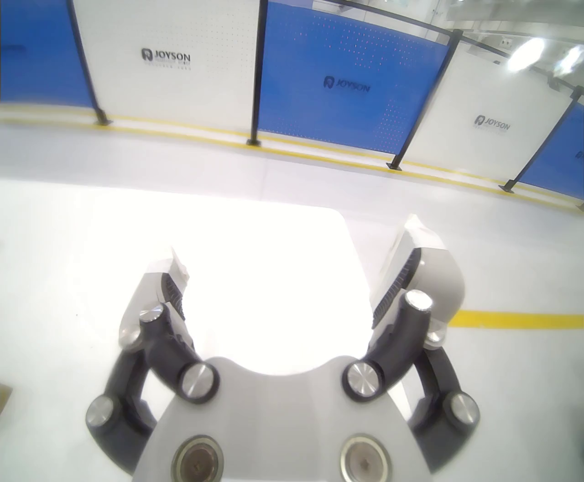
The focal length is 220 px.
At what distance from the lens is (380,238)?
1463 millimetres

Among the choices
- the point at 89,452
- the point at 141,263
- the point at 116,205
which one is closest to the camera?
the point at 89,452

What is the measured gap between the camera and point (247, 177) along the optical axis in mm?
1686

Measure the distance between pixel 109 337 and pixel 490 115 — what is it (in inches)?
114.35

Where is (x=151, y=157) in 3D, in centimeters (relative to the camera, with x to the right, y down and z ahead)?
(-106.3, -57.2, 167.8)

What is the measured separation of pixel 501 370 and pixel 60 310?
1.657 m

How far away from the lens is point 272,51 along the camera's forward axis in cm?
162.7

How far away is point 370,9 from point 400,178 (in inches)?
53.64

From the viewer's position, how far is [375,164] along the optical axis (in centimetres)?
223.3

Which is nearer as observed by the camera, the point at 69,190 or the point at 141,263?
the point at 141,263

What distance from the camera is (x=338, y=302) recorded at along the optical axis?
12.44 inches

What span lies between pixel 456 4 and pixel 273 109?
160.0 cm

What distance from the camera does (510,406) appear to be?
889mm

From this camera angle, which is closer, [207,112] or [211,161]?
[211,161]

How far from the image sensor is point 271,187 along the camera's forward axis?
1.645 metres

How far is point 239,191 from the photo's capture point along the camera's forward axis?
1.544m

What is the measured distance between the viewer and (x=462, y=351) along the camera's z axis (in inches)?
41.05

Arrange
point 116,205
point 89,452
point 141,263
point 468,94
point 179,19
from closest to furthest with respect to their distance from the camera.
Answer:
point 89,452 < point 141,263 < point 116,205 < point 179,19 < point 468,94

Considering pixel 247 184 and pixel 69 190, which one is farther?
pixel 247 184

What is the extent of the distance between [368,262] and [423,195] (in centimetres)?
114.5

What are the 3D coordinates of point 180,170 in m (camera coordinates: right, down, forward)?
(-0.793, -0.442, 1.607)

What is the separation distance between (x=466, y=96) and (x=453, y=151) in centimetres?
52.3

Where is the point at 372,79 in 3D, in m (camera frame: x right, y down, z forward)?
(0.689, -1.234, 1.741)
